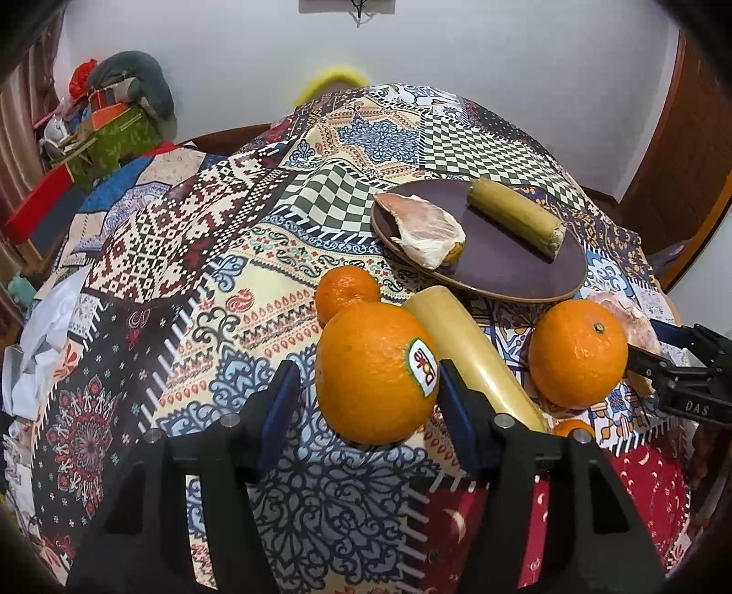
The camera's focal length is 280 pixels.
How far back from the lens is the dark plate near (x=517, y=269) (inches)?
Maybe 7.8 in.
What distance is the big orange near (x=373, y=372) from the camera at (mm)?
The depth is 92 mm.
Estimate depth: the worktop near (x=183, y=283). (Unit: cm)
That's 16.9 cm.
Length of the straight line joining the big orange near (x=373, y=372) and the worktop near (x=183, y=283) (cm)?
approx 15.6 cm
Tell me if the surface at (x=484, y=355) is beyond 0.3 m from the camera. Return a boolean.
False
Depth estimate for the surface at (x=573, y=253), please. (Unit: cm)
It's roughly 19.8 cm from the lens.
